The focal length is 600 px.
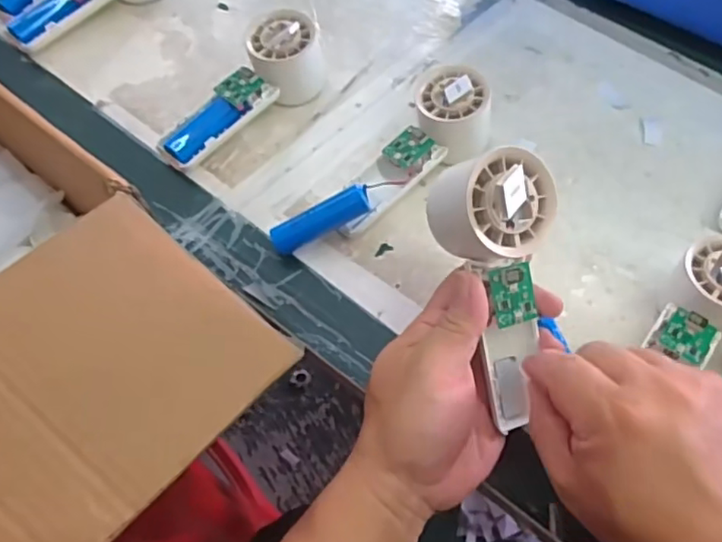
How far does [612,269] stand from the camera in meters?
0.427

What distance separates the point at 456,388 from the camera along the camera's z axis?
0.301 meters

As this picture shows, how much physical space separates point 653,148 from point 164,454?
1.432 ft

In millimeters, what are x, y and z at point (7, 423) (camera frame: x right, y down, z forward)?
(-175, 77, 311)

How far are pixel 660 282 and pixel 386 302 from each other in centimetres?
20.0

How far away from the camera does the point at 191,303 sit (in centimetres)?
35.5

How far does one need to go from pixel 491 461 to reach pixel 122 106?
41.6 cm

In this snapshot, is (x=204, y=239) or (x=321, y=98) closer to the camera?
(x=204, y=239)

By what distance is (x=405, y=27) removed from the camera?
0.581 m

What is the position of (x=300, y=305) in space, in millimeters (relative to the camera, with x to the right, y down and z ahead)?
(-41, 25, 425)

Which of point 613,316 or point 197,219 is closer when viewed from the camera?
point 613,316

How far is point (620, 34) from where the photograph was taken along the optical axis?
0.573 meters

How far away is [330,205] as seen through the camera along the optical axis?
0.427 m

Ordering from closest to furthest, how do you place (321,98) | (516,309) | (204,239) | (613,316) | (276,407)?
1. (516,309)
2. (613,316)
3. (204,239)
4. (321,98)
5. (276,407)

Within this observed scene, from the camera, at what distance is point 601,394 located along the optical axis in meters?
0.257

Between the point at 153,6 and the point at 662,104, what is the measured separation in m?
0.480

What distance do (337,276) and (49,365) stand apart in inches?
7.36

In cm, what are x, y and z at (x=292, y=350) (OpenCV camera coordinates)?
(-3.9, 4.7, 35.5)

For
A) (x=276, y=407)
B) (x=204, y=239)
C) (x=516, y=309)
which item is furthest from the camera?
(x=276, y=407)

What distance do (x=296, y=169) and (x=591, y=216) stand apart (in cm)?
23.6

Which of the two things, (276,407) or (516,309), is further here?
(276,407)

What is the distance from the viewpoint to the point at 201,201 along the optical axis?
18.78 inches

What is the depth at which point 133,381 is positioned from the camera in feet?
1.083
